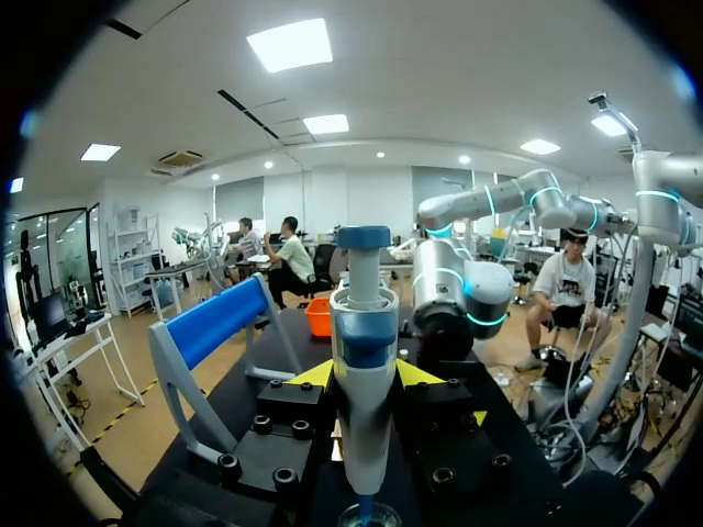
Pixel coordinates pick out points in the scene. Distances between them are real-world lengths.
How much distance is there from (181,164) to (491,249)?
5224mm

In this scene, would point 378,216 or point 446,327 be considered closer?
point 446,327

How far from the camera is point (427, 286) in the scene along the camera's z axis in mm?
391

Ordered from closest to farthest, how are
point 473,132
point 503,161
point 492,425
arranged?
point 492,425, point 473,132, point 503,161

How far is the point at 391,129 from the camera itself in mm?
3159

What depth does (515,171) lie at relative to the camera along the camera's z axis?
4.594m

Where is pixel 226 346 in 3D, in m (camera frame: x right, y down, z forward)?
(-1.413, 0.753, 2.060)

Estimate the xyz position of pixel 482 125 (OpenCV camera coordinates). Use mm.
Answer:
(1810, -2238, 2635)

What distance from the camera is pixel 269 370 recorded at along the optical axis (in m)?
0.531

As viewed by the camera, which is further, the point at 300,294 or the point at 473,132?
the point at 473,132

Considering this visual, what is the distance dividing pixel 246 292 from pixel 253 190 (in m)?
6.019

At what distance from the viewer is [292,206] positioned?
213.69 inches

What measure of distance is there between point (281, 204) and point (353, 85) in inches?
159.79

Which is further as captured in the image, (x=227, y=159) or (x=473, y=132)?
(x=227, y=159)

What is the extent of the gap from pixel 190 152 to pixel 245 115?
1.488m

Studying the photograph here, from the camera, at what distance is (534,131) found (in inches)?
90.86

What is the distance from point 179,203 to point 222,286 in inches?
137.26

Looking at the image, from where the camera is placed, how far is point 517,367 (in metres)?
1.477

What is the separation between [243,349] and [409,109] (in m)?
3.438

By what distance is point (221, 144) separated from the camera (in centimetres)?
280.9

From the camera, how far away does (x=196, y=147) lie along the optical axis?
257.6cm

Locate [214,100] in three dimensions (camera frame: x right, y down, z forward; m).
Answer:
(-1.560, -1.843, 1.563)

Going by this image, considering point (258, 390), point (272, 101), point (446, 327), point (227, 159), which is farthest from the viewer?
point (227, 159)
